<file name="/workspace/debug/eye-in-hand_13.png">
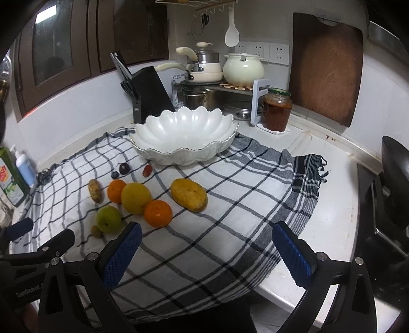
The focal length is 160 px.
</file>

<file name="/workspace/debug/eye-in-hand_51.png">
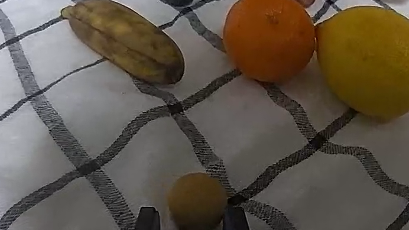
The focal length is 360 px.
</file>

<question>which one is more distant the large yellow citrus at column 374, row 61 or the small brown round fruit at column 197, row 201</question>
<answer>The large yellow citrus.</answer>
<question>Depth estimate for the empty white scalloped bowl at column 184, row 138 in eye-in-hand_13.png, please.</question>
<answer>47.1 centimeters.</answer>
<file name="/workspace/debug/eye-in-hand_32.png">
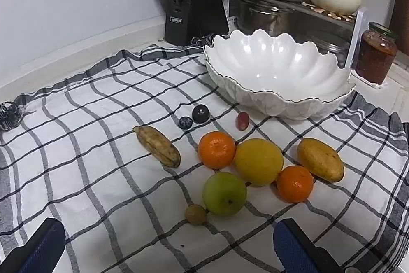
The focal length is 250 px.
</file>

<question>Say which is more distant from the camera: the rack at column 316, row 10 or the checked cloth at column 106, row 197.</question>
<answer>The rack.</answer>
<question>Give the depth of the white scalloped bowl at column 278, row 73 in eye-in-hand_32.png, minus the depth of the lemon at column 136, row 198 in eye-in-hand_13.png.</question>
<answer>25.3 centimeters.</answer>
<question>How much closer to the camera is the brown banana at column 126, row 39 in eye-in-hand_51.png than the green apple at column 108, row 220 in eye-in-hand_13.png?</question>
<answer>3.8 centimeters.</answer>
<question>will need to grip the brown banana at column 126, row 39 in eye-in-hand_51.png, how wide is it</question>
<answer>2.9 centimeters.</answer>
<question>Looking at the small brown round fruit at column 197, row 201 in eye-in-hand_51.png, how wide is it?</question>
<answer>2.3 centimeters.</answer>
